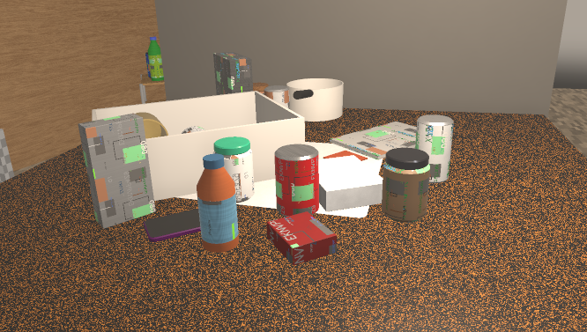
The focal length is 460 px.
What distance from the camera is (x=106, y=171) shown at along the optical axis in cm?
72.9

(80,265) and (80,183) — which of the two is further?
(80,183)

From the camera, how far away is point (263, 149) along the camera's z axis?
0.905 meters

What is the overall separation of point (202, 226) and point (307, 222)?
0.158 m

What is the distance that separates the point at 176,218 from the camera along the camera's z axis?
765mm

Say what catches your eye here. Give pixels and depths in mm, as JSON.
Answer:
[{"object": "pot", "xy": [318, 99], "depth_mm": 1303}, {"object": "box", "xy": [347, 184], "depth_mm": 804}]

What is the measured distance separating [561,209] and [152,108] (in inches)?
34.04

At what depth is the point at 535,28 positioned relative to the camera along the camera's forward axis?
126.0 centimetres

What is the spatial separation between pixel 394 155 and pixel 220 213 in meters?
0.292

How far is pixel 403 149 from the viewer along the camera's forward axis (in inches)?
30.23

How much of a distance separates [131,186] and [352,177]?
1.267 feet

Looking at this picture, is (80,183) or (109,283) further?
(80,183)

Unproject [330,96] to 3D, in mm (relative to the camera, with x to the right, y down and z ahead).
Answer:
(107, -199, 1311)

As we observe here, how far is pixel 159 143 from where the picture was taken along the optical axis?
0.819 m

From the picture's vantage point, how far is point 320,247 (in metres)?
0.657

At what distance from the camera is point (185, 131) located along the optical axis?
978mm

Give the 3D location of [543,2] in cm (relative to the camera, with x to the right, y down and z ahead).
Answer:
(66.4, -43.7, 123.3)

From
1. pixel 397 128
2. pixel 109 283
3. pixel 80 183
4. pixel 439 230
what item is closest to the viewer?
pixel 109 283
